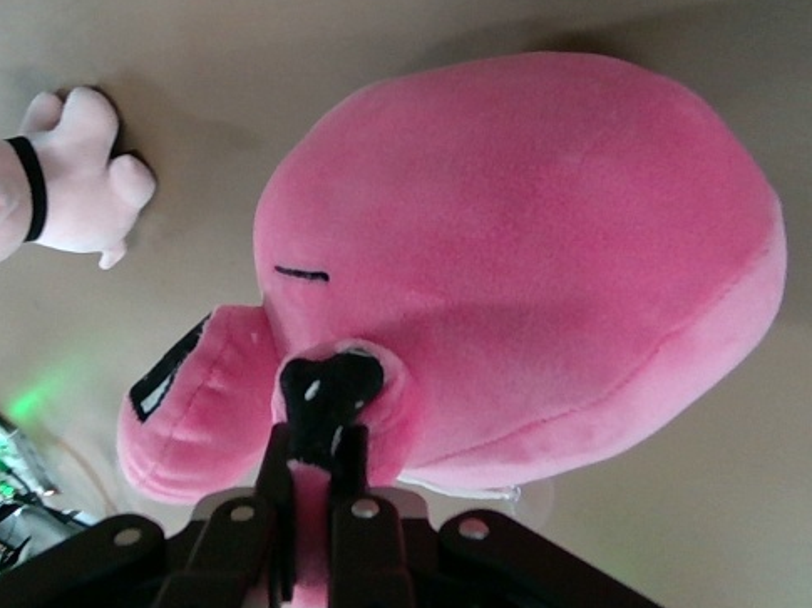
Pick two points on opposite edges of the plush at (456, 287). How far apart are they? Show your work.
True size ≈ 20.8 cm
Opposite edges: (121, 457), (740, 145)
Apparent size = √((740 − 121)² + (457 − 145)²) = 693 px
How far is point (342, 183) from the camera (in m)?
0.200
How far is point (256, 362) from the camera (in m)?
0.189
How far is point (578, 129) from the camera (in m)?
0.191
